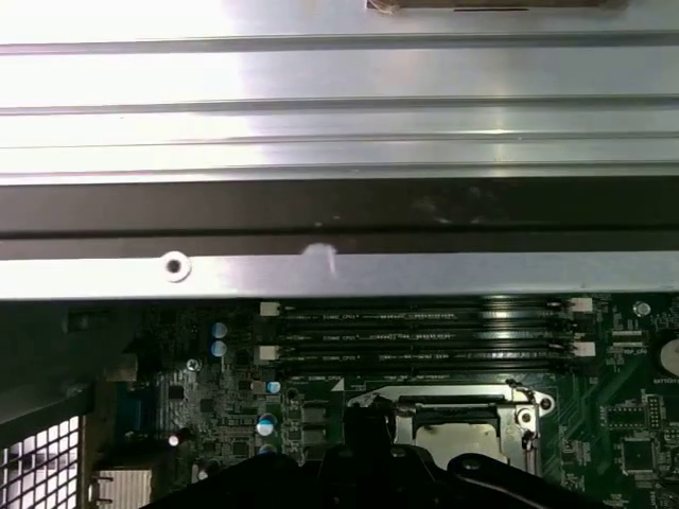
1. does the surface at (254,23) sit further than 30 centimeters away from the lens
no
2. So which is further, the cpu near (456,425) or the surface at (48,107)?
surface at (48,107)
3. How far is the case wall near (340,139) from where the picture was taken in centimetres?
24.0
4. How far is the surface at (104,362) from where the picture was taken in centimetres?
15.4
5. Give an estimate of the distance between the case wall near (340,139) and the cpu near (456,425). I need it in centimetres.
16.3
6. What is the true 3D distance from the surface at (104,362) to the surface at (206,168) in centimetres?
12.4
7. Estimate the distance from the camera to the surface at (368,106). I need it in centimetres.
24.2
